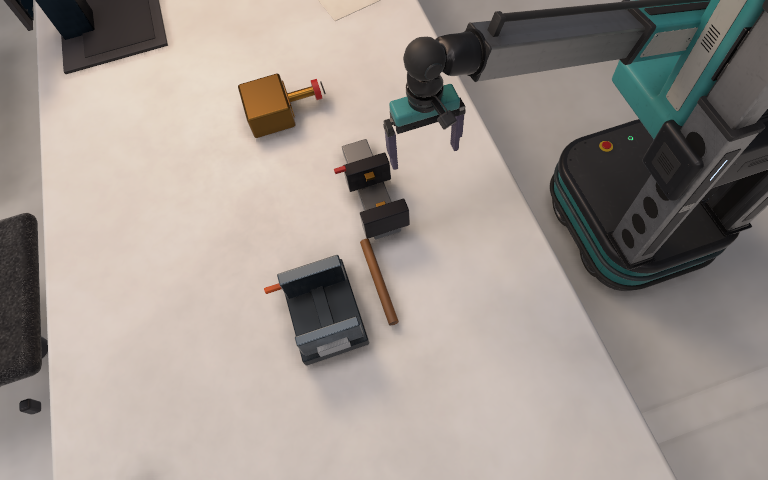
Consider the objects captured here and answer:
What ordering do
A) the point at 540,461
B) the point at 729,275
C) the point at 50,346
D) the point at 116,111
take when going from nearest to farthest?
1. the point at 540,461
2. the point at 50,346
3. the point at 116,111
4. the point at 729,275

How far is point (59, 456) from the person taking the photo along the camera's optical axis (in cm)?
114.6

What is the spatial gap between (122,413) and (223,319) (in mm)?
285

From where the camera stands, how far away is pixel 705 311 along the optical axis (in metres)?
1.947

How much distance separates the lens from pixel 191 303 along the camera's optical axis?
4.222 ft

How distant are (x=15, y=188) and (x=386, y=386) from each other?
2118 mm

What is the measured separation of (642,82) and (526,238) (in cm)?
52.7

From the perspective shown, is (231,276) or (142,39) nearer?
(231,276)

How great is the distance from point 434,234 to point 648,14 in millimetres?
650

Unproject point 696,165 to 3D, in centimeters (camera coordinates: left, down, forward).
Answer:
(-73.3, -17.5, 127.6)

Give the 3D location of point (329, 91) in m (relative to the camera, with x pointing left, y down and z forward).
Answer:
(0.156, -0.426, 1.562)

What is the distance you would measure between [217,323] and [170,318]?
11.5cm

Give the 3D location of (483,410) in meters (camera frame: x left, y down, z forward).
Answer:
(-0.207, 0.355, 1.132)

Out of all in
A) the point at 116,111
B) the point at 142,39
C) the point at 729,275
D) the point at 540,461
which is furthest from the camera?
the point at 729,275

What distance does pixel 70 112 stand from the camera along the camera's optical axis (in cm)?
159.1

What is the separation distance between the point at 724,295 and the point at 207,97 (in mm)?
1890

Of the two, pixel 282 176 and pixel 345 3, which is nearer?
pixel 282 176

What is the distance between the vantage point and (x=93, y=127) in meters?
1.559

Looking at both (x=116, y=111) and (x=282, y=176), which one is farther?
(x=116, y=111)

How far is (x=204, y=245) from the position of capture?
1.357m

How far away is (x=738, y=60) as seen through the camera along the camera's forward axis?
1.098 meters

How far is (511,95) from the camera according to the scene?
2.458m

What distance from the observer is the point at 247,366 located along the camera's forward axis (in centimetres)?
120.8
